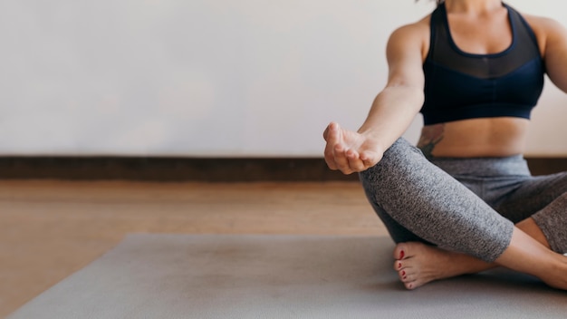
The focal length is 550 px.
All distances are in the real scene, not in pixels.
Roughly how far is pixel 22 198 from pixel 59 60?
0.65 metres

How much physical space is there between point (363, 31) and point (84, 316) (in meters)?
1.68

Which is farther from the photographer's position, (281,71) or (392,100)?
(281,71)

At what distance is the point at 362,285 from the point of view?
1133mm

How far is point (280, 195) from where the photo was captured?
2330mm

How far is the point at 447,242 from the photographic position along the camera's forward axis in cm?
102

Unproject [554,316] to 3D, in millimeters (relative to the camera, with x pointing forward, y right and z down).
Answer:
(927, 456, 264)

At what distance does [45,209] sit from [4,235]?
0.32 metres

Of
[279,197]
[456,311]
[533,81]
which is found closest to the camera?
[456,311]

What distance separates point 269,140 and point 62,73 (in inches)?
40.0

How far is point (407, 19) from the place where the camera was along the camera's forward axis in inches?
88.9

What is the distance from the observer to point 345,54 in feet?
7.61

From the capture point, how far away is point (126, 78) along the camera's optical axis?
251cm

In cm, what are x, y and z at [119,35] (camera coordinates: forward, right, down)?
(247, -74, -55)

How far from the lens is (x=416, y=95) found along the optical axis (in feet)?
3.49

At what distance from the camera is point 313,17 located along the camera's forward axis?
7.60ft

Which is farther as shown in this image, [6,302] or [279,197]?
[279,197]

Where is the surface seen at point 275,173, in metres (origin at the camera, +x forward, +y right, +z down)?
(2.58, -0.04, 0.07)

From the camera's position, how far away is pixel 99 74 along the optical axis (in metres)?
2.53

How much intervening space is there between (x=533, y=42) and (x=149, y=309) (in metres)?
1.03

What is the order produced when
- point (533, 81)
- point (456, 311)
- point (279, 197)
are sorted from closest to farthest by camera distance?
point (456, 311)
point (533, 81)
point (279, 197)

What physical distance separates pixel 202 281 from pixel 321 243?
16.0 inches
